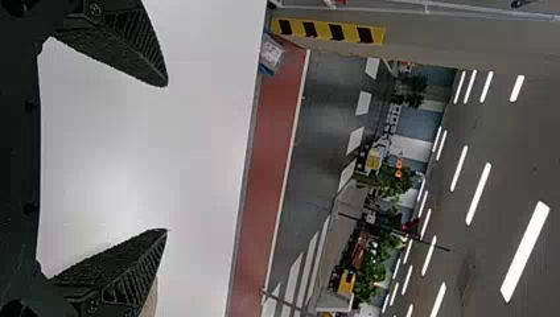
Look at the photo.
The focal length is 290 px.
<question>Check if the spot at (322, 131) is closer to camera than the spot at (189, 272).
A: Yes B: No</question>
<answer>B</answer>
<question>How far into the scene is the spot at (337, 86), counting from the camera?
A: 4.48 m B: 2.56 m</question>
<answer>A</answer>
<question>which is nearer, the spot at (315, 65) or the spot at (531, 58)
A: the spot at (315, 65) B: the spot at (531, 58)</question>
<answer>B</answer>
